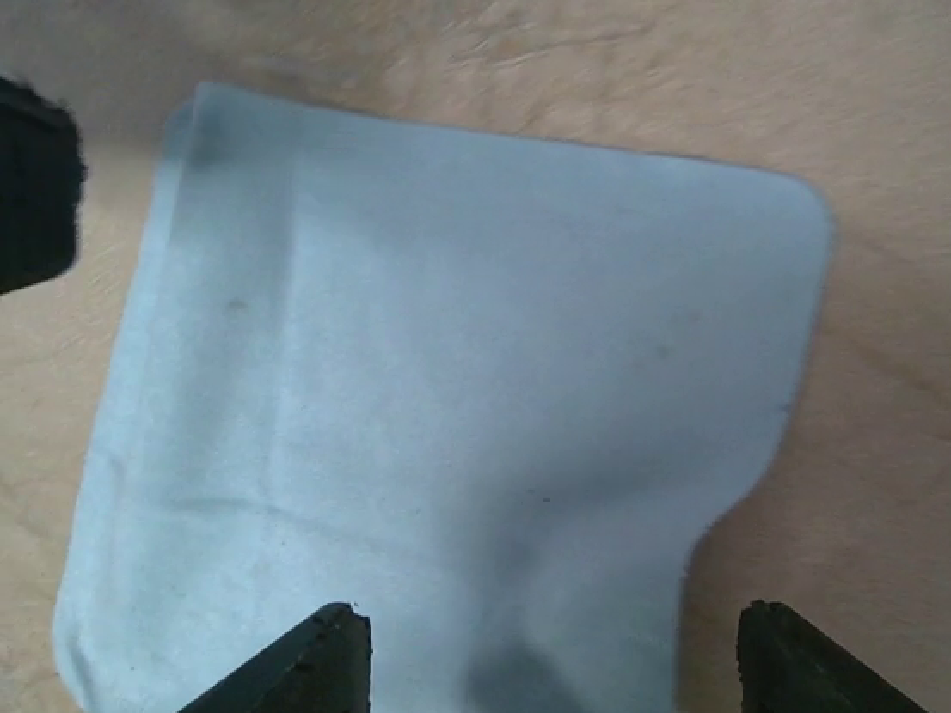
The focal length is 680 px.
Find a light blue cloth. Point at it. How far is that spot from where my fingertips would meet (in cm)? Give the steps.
Where the fingertips would meet: pixel (555, 642), depth ≈ 9.6 cm
Light blue cloth: pixel (449, 382), depth ≈ 11.5 cm
Forward = object depth − fingertip depth = 11.5 − 9.6 = 1.9 cm
Right of the fingertips ≈ -1.8 cm
Down from the fingertips ≈ -3.8 cm
Total distance = √(forward² + right² + down²) = √(1.9² + (-1.8)² + (-3.8)²) = 4.6 cm
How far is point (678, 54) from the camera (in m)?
0.098
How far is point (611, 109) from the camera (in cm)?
10.2
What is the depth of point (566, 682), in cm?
11.4
